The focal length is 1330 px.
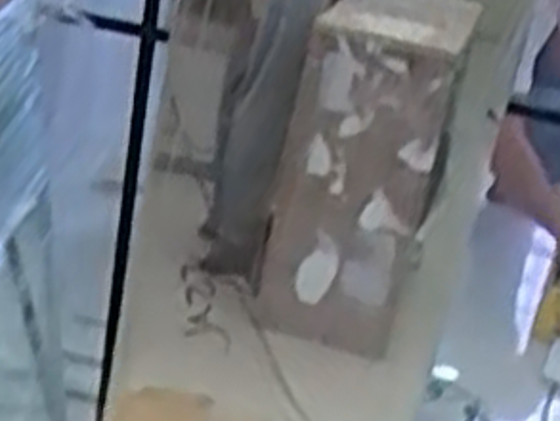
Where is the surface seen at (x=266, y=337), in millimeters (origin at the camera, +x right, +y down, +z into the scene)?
(-27, 252, 2634)

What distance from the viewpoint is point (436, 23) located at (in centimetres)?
262.1

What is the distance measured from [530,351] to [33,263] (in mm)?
1115

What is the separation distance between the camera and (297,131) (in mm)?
2566

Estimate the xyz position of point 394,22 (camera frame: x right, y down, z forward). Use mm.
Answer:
(231, -382, 2734)

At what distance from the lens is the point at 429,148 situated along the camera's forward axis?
2.502 m

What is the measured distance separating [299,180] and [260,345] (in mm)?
337

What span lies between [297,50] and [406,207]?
375 mm

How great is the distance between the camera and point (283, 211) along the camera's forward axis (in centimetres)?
263.7

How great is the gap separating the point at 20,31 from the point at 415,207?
3.691 feet

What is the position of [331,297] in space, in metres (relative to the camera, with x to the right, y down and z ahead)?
(0.101, 0.173, 2.655)

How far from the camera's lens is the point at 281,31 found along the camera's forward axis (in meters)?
2.675

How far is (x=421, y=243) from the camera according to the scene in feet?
8.533

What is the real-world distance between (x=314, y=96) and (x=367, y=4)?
1.328ft

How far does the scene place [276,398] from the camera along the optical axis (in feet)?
8.225

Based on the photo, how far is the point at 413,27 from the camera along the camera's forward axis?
266.0 centimetres

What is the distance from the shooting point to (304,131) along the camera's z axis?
252.9cm
